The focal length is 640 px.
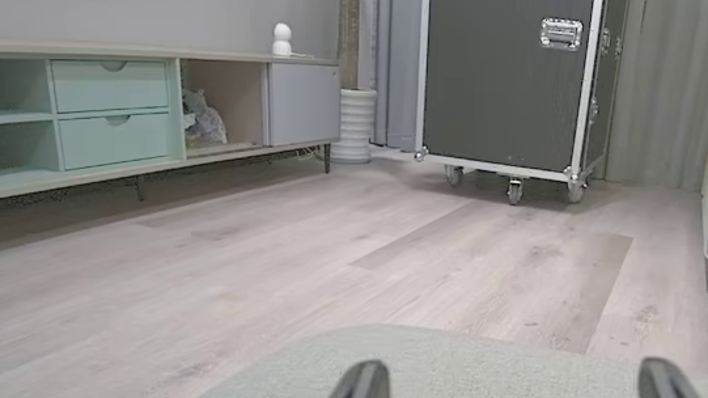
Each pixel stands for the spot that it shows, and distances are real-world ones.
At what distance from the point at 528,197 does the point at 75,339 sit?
203.9 cm

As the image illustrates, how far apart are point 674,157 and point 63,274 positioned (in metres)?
2.97

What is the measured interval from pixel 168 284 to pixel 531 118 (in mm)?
1598

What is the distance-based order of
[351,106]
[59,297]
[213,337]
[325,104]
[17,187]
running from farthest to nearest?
1. [351,106]
2. [325,104]
3. [17,187]
4. [59,297]
5. [213,337]

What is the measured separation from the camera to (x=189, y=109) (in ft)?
8.79

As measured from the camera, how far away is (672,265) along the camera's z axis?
6.379 feet

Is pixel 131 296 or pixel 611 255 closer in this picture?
pixel 131 296

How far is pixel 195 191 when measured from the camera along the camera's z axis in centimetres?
262.2

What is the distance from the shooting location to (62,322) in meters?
1.42

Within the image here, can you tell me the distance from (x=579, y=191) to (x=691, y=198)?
32.88 inches

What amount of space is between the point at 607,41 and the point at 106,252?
6.802ft

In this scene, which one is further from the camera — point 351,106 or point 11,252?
point 351,106

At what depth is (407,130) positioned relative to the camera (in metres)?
4.01

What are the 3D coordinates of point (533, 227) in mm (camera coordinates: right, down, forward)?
(660, 92, 2352)

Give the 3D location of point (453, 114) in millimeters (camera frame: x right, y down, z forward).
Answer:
(418, -353, 2771)

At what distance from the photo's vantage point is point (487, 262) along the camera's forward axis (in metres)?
1.90

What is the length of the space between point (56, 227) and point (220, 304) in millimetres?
795

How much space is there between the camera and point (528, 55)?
2587 millimetres

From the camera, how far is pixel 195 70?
2.81 meters

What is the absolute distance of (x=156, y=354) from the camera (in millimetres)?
1275

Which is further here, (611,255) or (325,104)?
(325,104)

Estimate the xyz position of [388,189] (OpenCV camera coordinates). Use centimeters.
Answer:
(15.1, -4.1, 287.4)

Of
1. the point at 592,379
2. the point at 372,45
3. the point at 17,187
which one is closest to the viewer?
the point at 592,379
